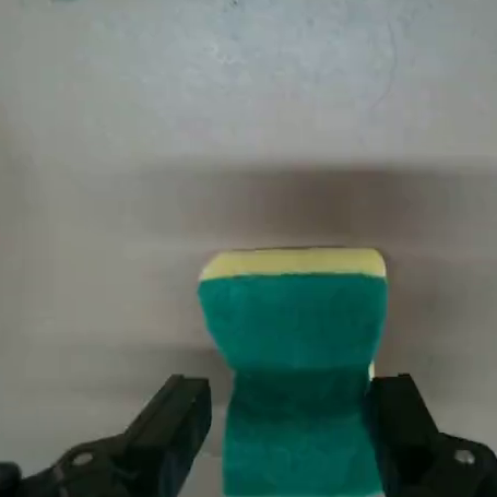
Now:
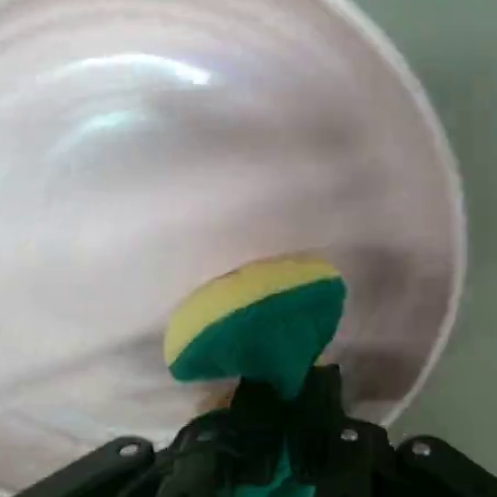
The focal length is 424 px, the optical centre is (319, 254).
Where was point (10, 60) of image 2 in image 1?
out of view
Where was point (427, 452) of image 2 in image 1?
on the gripper
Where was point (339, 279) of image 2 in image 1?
moved
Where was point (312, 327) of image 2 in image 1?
moved
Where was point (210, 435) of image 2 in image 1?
on the gripper
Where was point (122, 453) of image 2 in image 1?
on the gripper
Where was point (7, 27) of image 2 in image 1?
out of view
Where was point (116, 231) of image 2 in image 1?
out of view
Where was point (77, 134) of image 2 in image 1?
out of view
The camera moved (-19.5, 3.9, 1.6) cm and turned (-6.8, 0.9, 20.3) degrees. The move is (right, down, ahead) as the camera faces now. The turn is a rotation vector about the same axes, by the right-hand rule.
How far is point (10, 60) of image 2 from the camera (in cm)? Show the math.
Same point in image 1: out of view, so can't triangulate
Depth by eye ≈ 11.9 cm
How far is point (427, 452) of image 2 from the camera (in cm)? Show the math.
Same point in image 1: it moves with the camera, so can't triangulate
Depth by eye ≈ 9.8 cm
